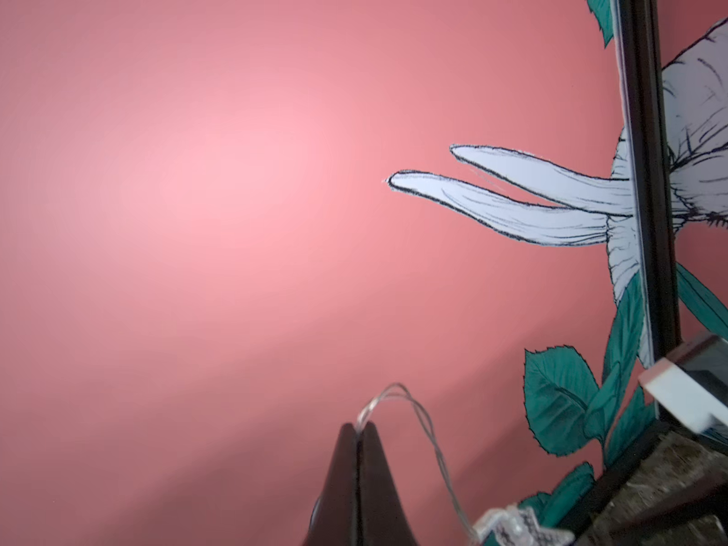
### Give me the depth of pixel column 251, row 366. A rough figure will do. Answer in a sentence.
The camera sees pixel column 251, row 366 at a depth of 29 cm.

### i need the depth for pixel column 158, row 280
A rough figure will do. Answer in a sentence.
Looking through the camera, pixel column 158, row 280 is about 25 cm away.

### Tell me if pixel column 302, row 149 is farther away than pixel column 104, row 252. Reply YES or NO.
YES

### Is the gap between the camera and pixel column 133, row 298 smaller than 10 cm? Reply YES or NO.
NO

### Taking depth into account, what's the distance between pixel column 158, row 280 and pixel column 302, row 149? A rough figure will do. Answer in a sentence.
The distance of pixel column 158, row 280 from pixel column 302, row 149 is about 17 cm.

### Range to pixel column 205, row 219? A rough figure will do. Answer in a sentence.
In camera coordinates, pixel column 205, row 219 has a depth of 27 cm.

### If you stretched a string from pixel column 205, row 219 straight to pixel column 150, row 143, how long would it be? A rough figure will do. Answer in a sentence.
The direct distance between pixel column 205, row 219 and pixel column 150, row 143 works out to 7 cm.

